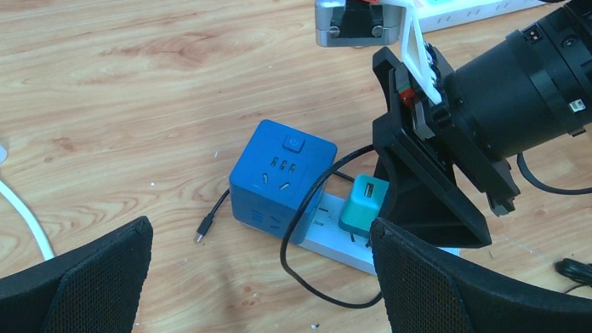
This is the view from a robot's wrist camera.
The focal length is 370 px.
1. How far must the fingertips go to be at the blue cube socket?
About 106 millimetres straight-line.
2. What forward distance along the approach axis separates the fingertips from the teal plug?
66 millimetres more.
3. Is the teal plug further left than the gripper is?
no
